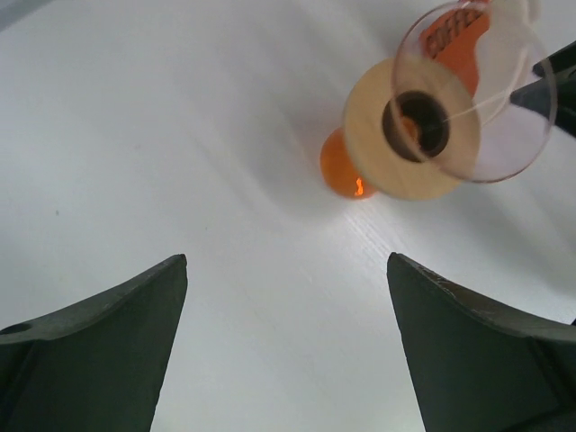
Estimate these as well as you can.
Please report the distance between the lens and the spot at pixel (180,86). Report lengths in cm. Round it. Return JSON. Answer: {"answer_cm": 39}
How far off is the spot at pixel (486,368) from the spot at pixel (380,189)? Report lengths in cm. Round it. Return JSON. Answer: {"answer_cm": 21}
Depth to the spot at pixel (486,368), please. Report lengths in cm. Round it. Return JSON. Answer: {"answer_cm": 8}
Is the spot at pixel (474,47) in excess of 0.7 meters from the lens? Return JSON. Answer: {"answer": false}
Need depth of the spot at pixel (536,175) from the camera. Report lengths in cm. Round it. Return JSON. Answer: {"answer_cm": 47}
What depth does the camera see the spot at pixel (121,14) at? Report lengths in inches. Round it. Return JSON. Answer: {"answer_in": 15}
